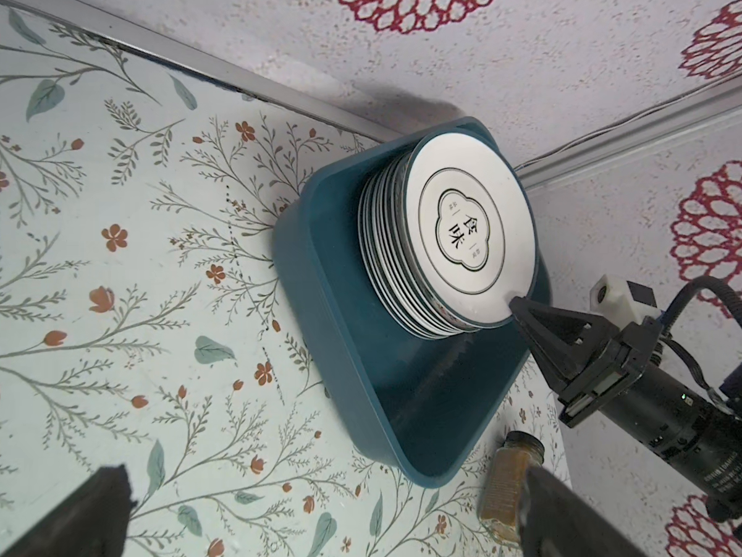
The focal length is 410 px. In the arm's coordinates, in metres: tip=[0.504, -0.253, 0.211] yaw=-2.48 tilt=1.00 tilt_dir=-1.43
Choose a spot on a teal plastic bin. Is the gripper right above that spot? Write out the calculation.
Teal plastic bin: at (416, 393)
Going straight down, the gripper lands at: (102, 445)
Error right in the picture ≈ 0.282 m
Error up in the picture ≈ 0.034 m
Picture right, in the arm's axes = (cos(yaw), sin(yaw)) = (cos(-2.48), sin(-2.48)) = (-0.789, -0.614)
Picture up, in the arm's axes = (-sin(yaw), cos(yaw)) = (0.614, -0.789)
Move = error right × picture right + error up × picture up = 0.282 × (-0.789, -0.614) + 0.034 × (0.614, -0.789) = (-0.202, -0.200) m
New position = tip + move = (0.504, -0.253) + (-0.202, -0.200) = (0.302, -0.453) m
Distance to move = √((-0.202)² + (-0.200)²) = 0.284 m
Lined up (within 0.02 m)? 0.284 ≥ 0.02, so no
